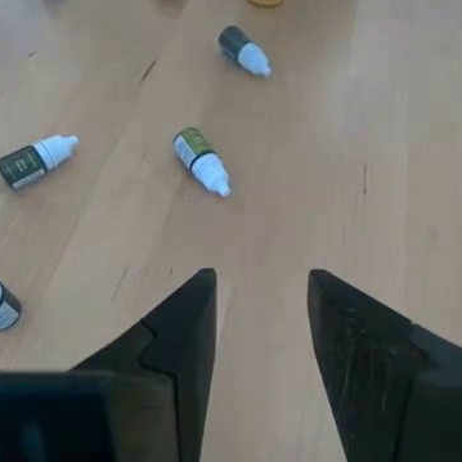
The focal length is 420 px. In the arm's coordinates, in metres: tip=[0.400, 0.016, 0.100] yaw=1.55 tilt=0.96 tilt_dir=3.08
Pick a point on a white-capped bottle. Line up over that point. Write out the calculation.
White-capped bottle: at (193, 148)
Where the gripper would land: (229, 394)
Gap right in the picture ≈ -0.023 m
Gap up in the picture ≈ 0.133 m
Picture right, in the arm's axes = (cos(yaw), sin(yaw)) = (cos(1.55), sin(1.55)) = (0.021, 1.000)
Picture up, in the arm's axes = (-sin(yaw), cos(yaw)) = (-1.000, 0.021)
Move = gap right × picture right + gap up × picture up = -0.023 × (0.021, 1.000) + 0.133 × (-1.000, 0.021) = (-0.133, -0.020) m
New position = tip + move = (0.400, 0.016) + (-0.133, -0.020) = (0.267, -0.004) m
Length of the move = √((-0.133)² + (-0.020)²) = 0.134 m
Lined up before the move (within 0.02 m)? 0.134 ≥ 0.02, so no
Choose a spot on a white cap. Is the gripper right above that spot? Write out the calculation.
White cap: at (57, 146)
Where the gripper would land: (229, 394)
Gap right in the picture ≈ -0.104 m
Gap up in the picture ≈ 0.133 m
Picture right, in the arm's axes = (cos(yaw), sin(yaw)) = (cos(1.55), sin(1.55)) = (0.021, 1.000)
Picture up, in the arm's axes = (-sin(yaw), cos(yaw)) = (-1.000, 0.021)
Move = gap right × picture right + gap up × picture up = -0.104 × (0.021, 1.000) + 0.133 × (-1.000, 0.021) = (-0.135, -0.101) m
New position = tip + move = (0.400, 0.016) + (-0.135, -0.101) = (0.265, -0.085) m
Length of the move = √((-0.135)² + (-0.101)²) = 0.169 m
Lined up (within 0.02 m)? 0.169 ≥ 0.02, so no
